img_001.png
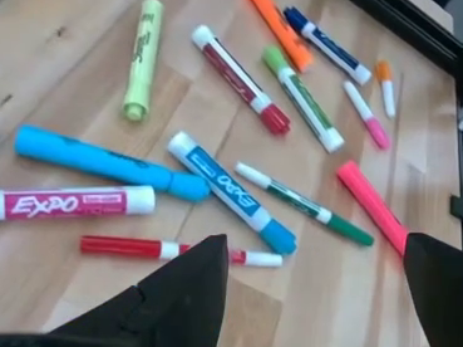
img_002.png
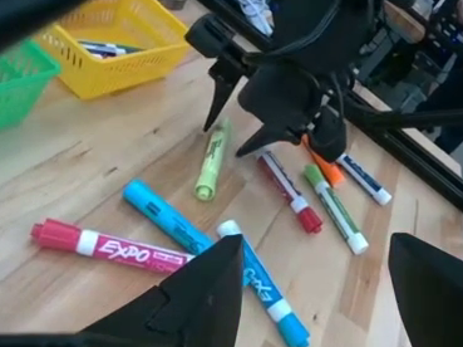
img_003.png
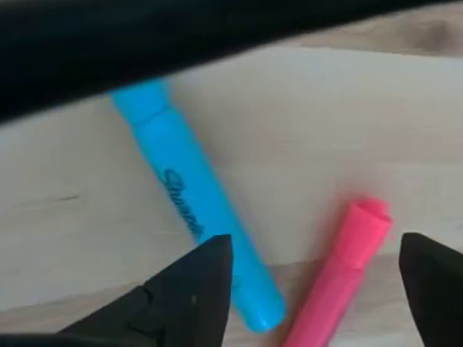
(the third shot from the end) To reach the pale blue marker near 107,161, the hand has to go left.
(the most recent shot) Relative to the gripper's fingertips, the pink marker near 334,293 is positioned 0.4 in right, 1.8 in down and 1.8 in forward.
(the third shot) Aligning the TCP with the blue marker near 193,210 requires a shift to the left.
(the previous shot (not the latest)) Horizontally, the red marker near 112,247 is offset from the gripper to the left.
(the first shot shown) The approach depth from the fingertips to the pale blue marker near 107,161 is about 6.0 in.
